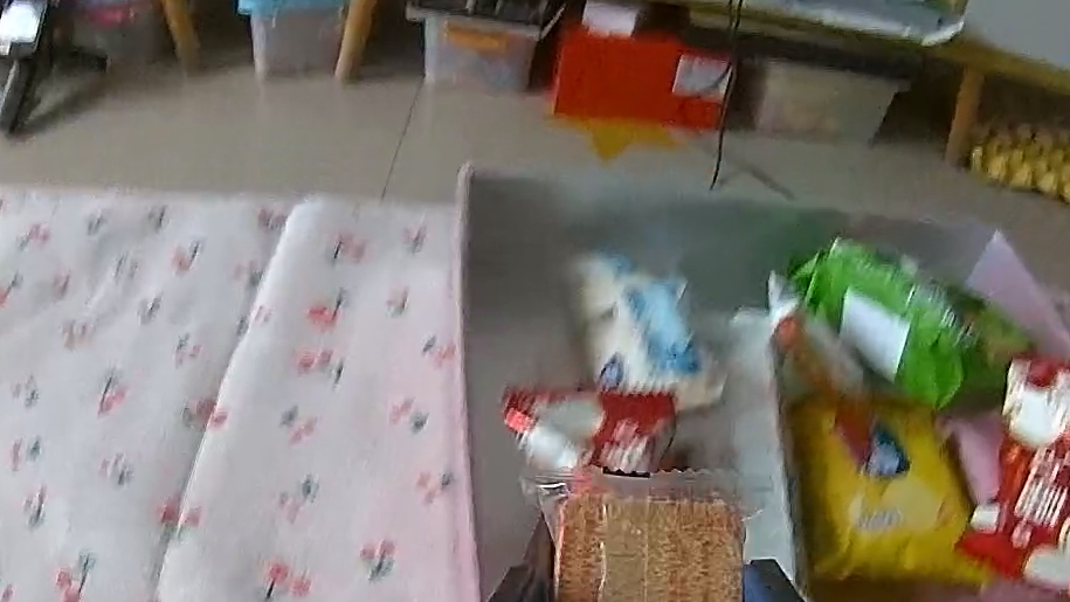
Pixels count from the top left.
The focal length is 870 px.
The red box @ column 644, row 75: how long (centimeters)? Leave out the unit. 22.3
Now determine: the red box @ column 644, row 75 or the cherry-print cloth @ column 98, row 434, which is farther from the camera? red box
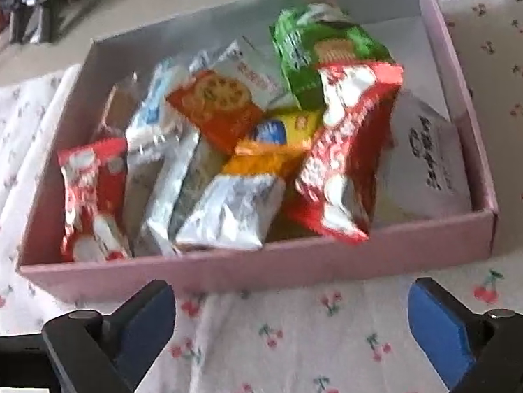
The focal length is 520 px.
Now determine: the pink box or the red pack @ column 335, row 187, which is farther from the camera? pink box
